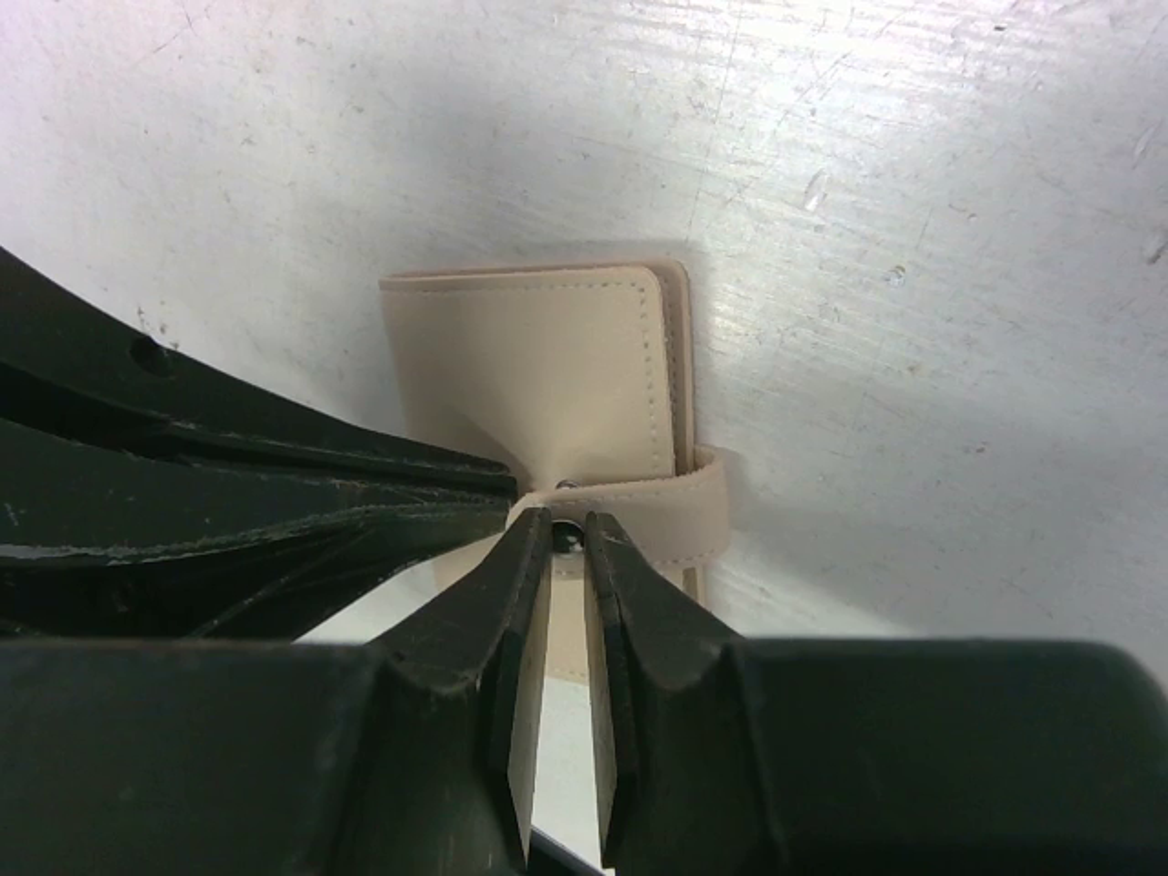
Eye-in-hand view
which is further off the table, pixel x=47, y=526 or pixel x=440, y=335 Pixel x=47, y=526
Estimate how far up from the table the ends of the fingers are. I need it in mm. 30 mm
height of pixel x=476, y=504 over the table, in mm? 30 mm
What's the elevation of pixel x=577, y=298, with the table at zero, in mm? 16 mm
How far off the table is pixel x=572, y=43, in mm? 0 mm
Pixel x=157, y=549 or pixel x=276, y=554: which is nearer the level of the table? Pixel x=276, y=554
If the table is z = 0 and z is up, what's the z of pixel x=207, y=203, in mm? 0 mm
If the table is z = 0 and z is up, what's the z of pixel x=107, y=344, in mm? 80 mm
